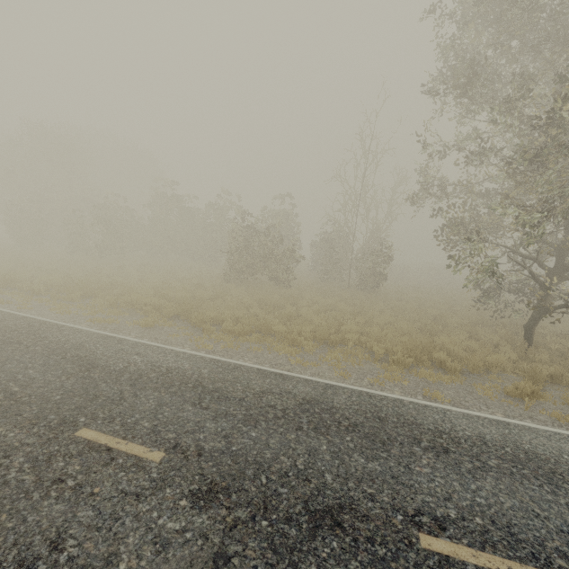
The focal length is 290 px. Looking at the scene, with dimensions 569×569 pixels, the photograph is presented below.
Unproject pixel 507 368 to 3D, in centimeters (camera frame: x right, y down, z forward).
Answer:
(760, 289, 985)

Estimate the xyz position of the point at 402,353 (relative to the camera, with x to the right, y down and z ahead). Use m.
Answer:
(3.96, 2.34, 9.71)

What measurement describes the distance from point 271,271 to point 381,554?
16.5 meters

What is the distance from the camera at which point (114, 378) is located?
20.0ft

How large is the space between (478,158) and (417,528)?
1186cm

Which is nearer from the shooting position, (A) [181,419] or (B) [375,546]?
(B) [375,546]

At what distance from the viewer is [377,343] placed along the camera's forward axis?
33.6ft

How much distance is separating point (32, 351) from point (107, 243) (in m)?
18.3

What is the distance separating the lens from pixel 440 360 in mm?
9204

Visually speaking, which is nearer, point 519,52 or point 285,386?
point 285,386

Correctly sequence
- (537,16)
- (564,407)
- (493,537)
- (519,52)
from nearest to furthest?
(493,537) < (564,407) < (537,16) < (519,52)

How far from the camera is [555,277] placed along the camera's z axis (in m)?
9.69

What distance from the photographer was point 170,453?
13.9ft

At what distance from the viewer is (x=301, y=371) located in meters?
7.87

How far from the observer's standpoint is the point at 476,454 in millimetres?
4989

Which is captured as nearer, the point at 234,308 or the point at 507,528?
the point at 507,528

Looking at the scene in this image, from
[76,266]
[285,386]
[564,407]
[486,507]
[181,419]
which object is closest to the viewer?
[486,507]

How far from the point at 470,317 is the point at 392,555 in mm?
14415

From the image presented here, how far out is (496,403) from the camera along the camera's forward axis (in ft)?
24.1

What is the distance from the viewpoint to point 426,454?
4.83 meters

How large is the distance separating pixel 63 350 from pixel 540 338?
56.7 ft
